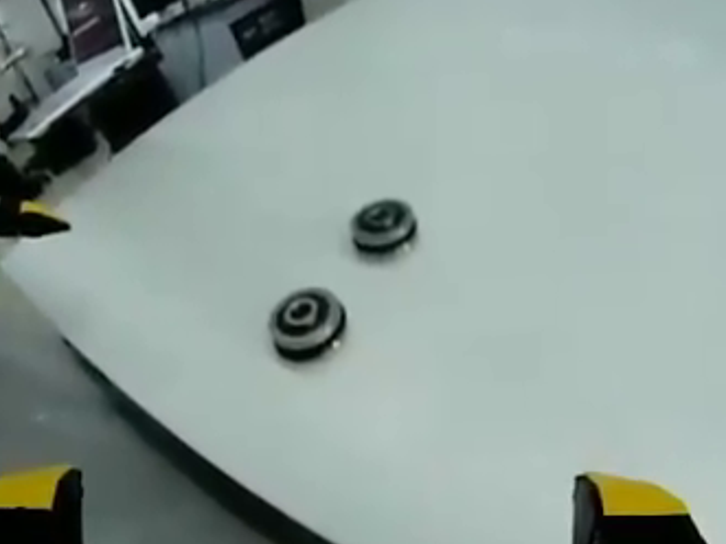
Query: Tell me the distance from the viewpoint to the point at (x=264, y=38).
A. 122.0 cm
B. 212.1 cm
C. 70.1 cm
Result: B.
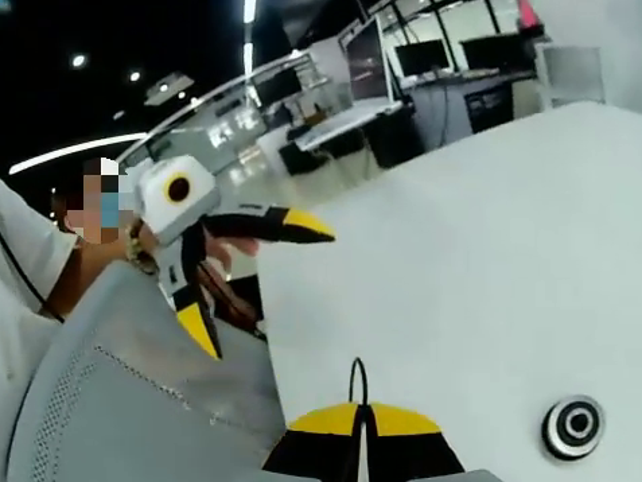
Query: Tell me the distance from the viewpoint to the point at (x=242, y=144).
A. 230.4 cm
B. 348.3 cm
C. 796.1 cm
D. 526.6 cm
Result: D.
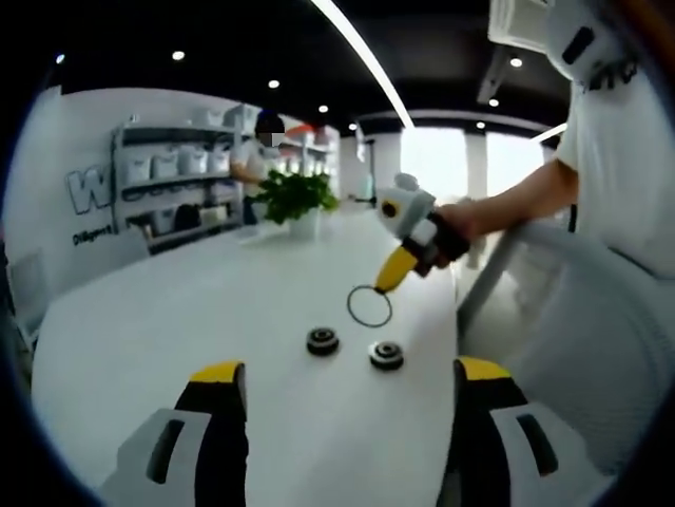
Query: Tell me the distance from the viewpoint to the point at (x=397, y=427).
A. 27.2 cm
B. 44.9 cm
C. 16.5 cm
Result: C.
